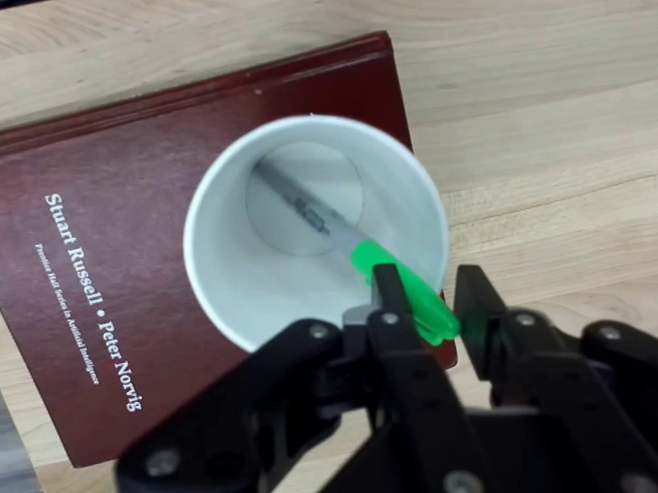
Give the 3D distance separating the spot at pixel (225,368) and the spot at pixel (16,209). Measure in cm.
14.1 centimetres
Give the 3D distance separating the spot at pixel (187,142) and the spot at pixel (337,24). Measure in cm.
11.0 centimetres
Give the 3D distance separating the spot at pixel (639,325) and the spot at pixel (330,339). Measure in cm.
31.5 centimetres
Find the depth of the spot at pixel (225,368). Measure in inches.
11.7 inches
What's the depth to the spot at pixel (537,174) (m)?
0.314 metres
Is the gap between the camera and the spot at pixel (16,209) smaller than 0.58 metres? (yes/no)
yes
